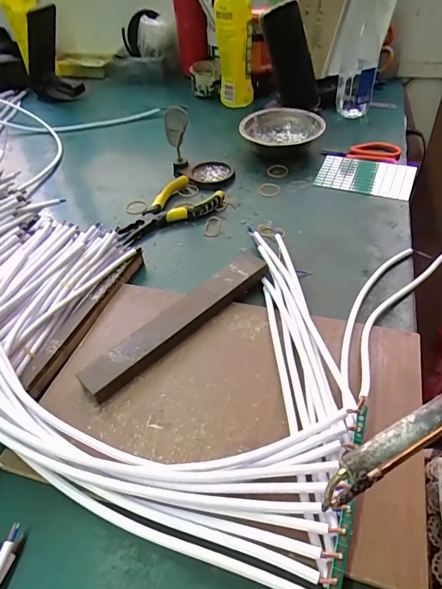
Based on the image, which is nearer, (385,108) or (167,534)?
(167,534)

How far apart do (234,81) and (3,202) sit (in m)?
0.442

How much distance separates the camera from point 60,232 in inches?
17.38

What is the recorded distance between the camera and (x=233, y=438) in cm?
29.3

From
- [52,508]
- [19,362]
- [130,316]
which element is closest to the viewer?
[52,508]

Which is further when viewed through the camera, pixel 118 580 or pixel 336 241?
pixel 336 241

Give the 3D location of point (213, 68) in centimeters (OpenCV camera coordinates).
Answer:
(-1.4, -42.6, 75.1)

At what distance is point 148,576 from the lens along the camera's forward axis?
24.2cm

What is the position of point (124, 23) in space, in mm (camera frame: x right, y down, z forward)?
(-202, -571, 848)

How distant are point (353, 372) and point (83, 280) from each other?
0.277 m

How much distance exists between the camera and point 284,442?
268mm

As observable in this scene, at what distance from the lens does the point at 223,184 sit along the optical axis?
55.5 cm

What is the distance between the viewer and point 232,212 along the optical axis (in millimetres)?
507

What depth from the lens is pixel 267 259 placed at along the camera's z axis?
1.378ft

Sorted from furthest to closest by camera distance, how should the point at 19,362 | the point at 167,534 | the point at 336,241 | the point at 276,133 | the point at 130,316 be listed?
the point at 276,133 > the point at 336,241 > the point at 130,316 > the point at 19,362 > the point at 167,534

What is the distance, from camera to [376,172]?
520mm

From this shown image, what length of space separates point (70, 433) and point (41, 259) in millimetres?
201

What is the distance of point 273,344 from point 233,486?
0.433 feet

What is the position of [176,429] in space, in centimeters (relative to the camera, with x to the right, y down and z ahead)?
(-3.5, 10.5, 30.2)

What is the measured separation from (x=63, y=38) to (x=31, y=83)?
0.176 metres

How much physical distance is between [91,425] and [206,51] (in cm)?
75.7

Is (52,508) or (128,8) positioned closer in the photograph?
(52,508)

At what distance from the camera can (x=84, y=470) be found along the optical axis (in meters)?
0.254
